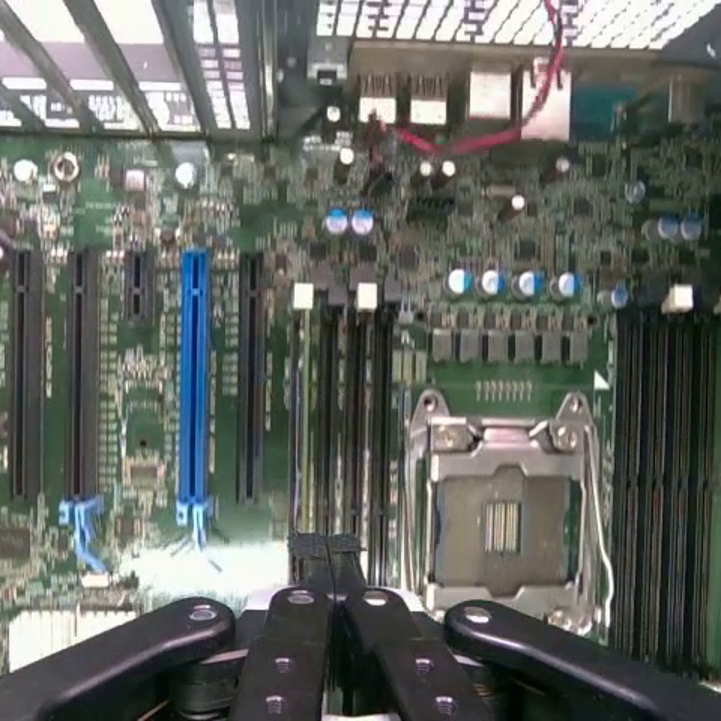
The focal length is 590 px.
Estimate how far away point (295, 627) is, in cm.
9.7
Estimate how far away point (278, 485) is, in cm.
22.1
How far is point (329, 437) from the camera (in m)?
0.221
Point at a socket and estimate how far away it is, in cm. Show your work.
Pixel: (506, 520)
Endpoints: (427, 506), (598, 506)
Size in the image = 598 − 427 = 171 px
Physical size ≈ 6.7 cm
Distance from the camera = focal length × physical size / size in the image = 590 × 6.7 / 171 = 23.1 cm
